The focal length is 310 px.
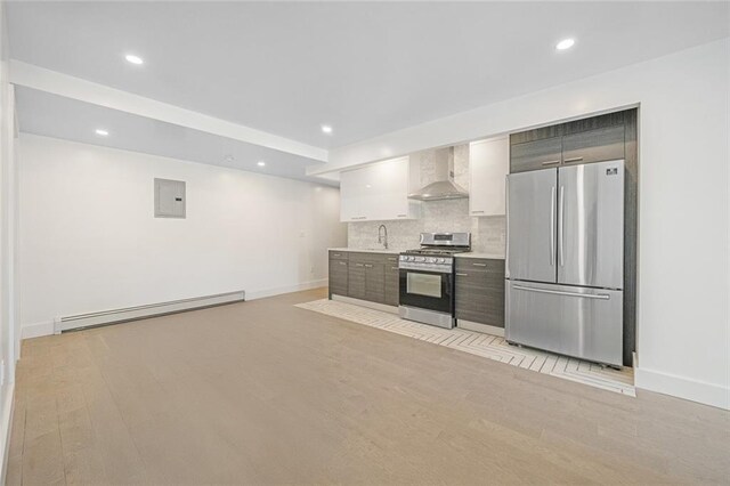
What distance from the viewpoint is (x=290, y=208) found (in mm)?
6777

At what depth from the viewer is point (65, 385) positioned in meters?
2.56

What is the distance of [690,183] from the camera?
7.84 feet

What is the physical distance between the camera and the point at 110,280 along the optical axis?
14.4 ft

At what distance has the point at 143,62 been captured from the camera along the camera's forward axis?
101 inches

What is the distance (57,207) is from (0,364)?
323cm

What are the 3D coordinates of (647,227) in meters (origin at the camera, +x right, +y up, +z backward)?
(2.32, 0.13, -2.55)

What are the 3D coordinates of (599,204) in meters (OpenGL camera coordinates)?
(2.15, 0.35, -2.84)

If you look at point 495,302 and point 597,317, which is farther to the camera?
point 495,302

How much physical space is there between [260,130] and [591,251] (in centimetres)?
416

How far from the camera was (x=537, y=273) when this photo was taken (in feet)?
10.5

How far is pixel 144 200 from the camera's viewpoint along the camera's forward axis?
4.70 meters

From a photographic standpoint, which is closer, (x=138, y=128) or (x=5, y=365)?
(x=5, y=365)

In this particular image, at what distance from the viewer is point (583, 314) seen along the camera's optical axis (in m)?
2.94

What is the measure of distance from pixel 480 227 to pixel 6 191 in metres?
4.80

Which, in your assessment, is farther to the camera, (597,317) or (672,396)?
(597,317)

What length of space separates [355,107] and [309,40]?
4.27 ft

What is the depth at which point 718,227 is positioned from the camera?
2.29 meters

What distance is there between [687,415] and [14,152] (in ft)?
19.3

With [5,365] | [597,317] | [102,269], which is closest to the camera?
[5,365]

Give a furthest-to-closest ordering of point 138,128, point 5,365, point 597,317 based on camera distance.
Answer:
point 138,128, point 597,317, point 5,365

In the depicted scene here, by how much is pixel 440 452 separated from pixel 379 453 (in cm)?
35

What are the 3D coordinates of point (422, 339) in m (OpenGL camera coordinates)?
(0.69, -1.15, -3.71)
